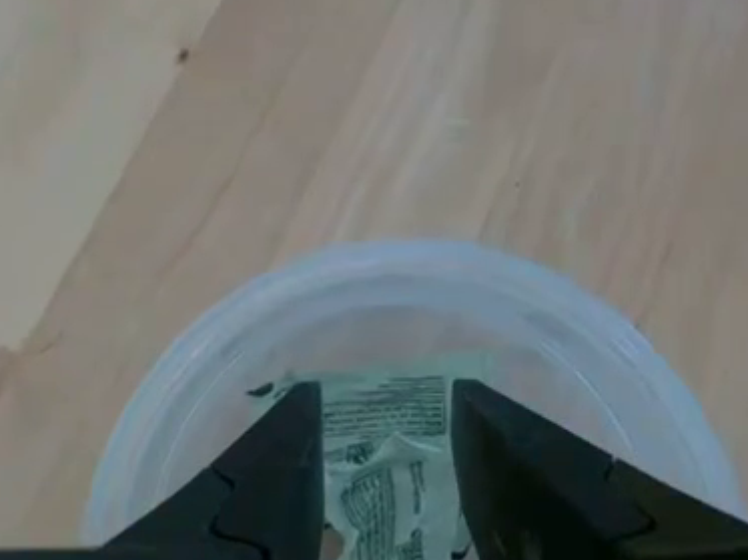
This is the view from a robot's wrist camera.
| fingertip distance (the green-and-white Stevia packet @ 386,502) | 39 millimetres |
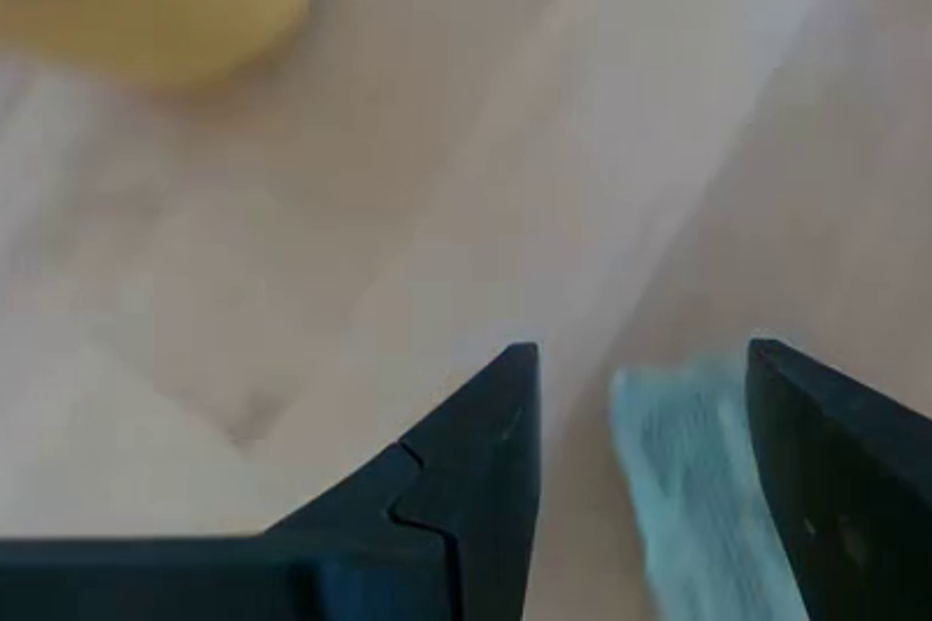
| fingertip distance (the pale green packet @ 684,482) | 29 millimetres |
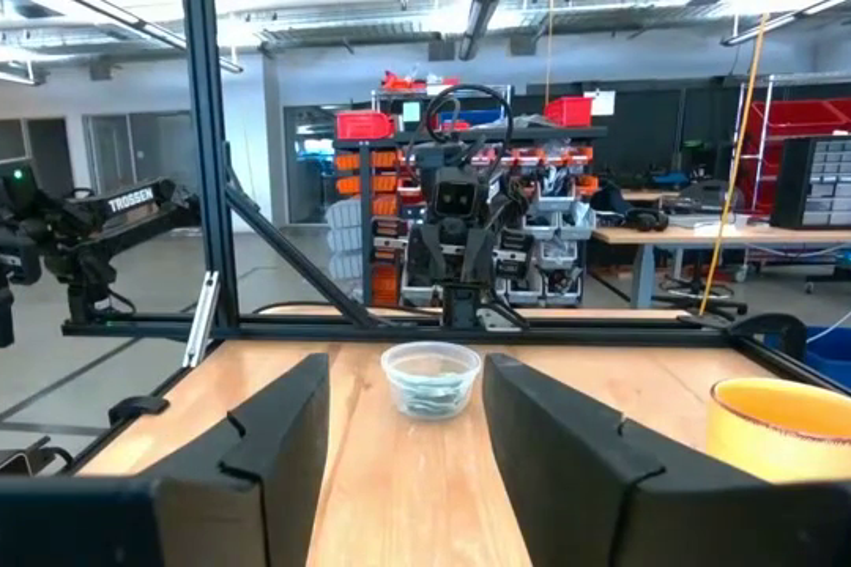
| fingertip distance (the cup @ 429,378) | 400 millimetres |
